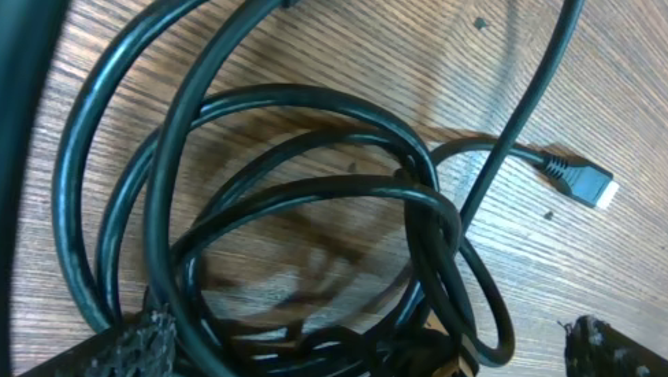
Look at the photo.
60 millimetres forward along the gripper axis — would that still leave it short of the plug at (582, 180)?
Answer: Yes.
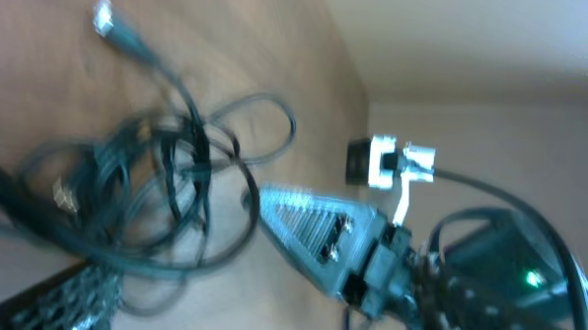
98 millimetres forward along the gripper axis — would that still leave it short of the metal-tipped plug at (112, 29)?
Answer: Yes.
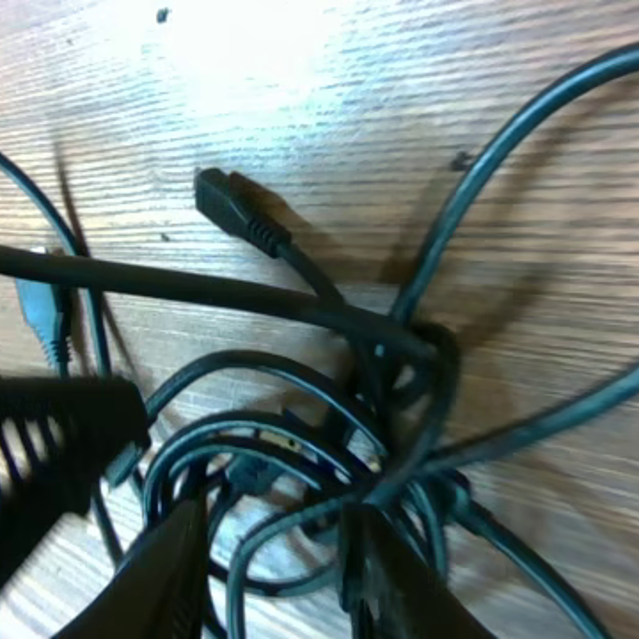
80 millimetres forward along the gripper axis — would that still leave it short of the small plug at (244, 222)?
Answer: Yes.
